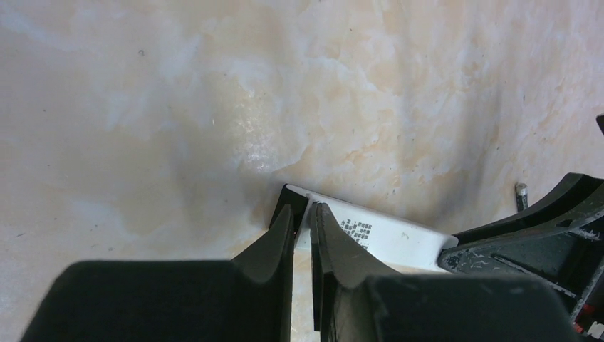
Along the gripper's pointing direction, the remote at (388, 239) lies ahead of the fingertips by 0.7cm.
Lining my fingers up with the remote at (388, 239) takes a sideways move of 4.9cm to the right.
